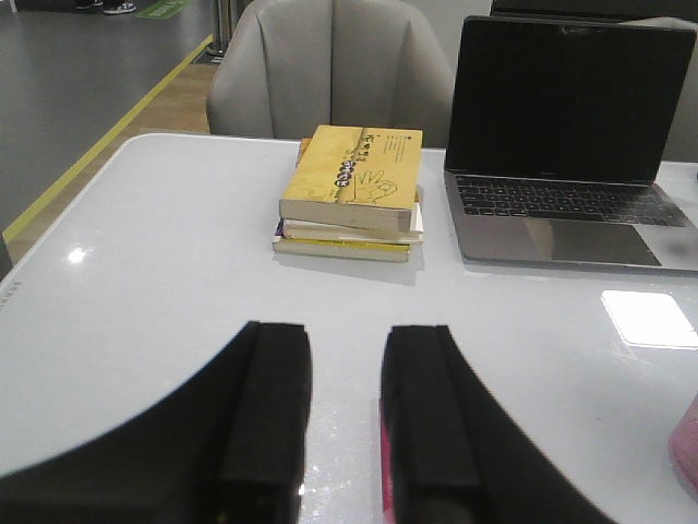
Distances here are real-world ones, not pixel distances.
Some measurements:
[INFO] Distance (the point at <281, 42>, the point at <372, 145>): 44.7 cm
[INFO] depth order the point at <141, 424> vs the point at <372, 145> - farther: the point at <372, 145>
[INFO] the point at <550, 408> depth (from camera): 44.2 cm
